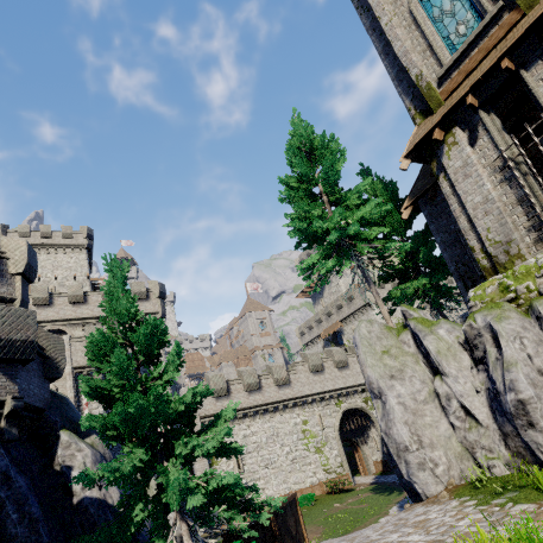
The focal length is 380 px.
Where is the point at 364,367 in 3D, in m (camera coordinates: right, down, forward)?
(3.30, 3.55, 13.62)

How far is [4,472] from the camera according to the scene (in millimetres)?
10425

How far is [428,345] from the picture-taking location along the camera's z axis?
12.5 metres

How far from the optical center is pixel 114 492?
484 inches

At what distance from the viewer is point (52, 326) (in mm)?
33787

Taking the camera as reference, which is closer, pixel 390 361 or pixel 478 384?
pixel 478 384

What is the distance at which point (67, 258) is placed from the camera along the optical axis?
50165mm

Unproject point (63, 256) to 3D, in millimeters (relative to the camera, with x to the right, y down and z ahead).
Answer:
(-28131, -1821, 50109)

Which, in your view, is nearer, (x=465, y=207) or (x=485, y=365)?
(x=485, y=365)

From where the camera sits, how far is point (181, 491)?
7811mm

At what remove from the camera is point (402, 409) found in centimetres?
1175

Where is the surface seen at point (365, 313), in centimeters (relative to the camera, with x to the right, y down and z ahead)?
(1359, 647, 5627)

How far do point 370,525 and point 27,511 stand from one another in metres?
16.1

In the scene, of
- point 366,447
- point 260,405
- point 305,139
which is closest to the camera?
point 305,139

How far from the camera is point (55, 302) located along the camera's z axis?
3475cm

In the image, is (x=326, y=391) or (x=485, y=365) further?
(x=326, y=391)

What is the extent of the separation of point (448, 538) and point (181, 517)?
6.70 meters

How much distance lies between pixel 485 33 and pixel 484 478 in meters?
13.2

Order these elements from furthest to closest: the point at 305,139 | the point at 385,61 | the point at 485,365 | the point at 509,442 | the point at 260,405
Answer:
the point at 260,405 → the point at 305,139 → the point at 385,61 → the point at 485,365 → the point at 509,442

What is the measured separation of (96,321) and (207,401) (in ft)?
46.5

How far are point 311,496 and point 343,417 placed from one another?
910 centimetres

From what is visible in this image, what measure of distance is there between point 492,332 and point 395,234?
11.4 meters

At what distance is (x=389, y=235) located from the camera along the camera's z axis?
21393mm
